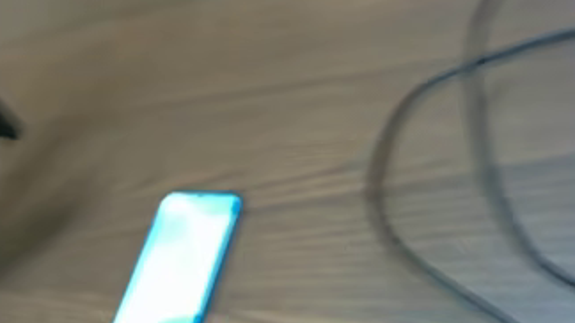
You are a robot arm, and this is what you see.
Query: From the camera's point of view, which is nearer: the spot at (x=130, y=98) or the spot at (x=107, y=236)?
Result: the spot at (x=107, y=236)
Query: From the camera's point of view, which is nearer: the spot at (x=412, y=173) or the spot at (x=32, y=242)?
Result: the spot at (x=412, y=173)
Query: From the camera's point of view, which is nearer: the spot at (x=524, y=178) or the spot at (x=284, y=197)?
Result: the spot at (x=524, y=178)
Query: Is the gap between the camera and the spot at (x=98, y=275) smaller than 110 cm?
Result: yes
